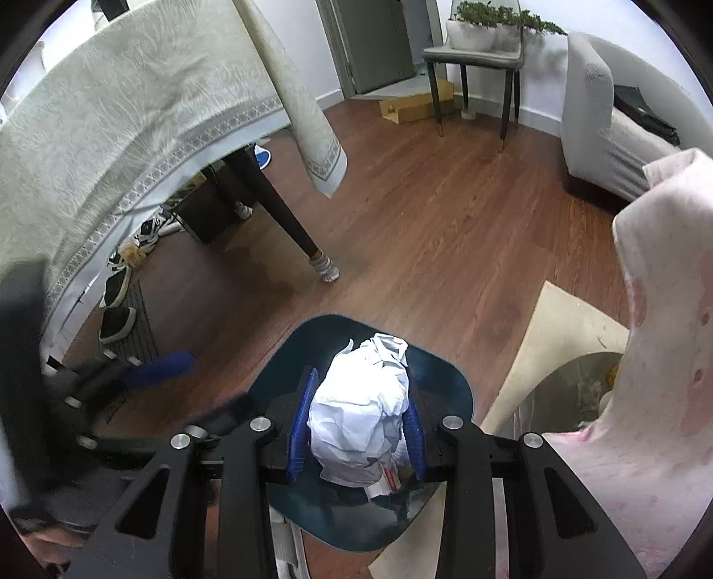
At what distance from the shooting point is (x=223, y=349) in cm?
67.6

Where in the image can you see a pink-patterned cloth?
[660,356]

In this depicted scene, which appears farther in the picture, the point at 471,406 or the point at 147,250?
the point at 147,250

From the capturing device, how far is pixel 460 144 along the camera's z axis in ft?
3.283

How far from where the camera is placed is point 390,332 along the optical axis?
60.5 centimetres

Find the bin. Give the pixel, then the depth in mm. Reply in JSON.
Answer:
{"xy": [450, 388], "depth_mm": 268}

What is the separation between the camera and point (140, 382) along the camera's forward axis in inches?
5.42

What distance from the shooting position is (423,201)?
0.824 meters

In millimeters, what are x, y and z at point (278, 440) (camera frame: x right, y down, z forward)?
(-25, 45, 78)

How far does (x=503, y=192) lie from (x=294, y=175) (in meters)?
0.855

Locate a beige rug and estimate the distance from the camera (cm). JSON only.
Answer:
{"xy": [553, 334], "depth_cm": 50.0}

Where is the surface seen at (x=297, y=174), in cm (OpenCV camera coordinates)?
(-25.9, -55.4, 110.2)

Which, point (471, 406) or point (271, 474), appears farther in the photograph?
point (471, 406)

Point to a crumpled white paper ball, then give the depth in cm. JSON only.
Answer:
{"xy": [361, 419], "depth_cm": 8.5}

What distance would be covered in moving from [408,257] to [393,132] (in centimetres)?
86.6

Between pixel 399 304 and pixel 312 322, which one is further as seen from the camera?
pixel 399 304

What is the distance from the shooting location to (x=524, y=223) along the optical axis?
2.263 ft

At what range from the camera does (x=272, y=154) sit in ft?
4.352

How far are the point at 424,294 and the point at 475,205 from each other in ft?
1.237

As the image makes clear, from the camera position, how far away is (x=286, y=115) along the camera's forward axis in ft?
1.011

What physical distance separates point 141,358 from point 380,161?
3.887ft

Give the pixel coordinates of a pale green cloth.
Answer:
(112, 134)
